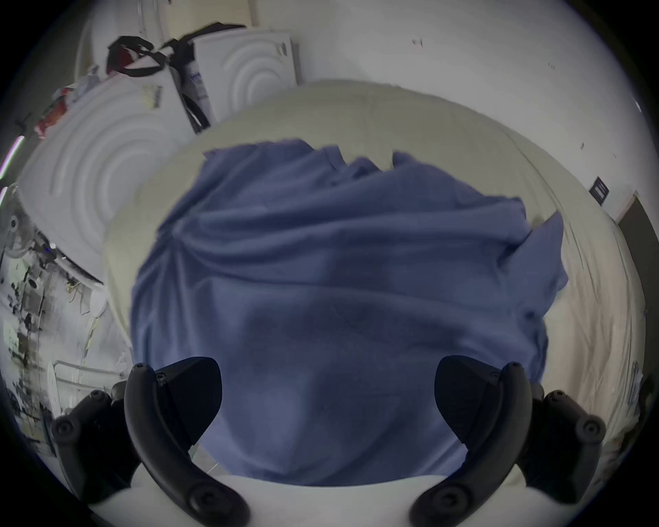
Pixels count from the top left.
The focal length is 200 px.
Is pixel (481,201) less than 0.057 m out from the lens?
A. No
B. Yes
A
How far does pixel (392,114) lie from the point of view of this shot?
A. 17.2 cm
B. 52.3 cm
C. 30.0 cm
C
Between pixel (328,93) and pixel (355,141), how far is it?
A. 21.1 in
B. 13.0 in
B
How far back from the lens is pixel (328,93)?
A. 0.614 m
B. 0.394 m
B
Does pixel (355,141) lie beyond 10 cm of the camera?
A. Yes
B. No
A
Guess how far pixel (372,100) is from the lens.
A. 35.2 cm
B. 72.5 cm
A
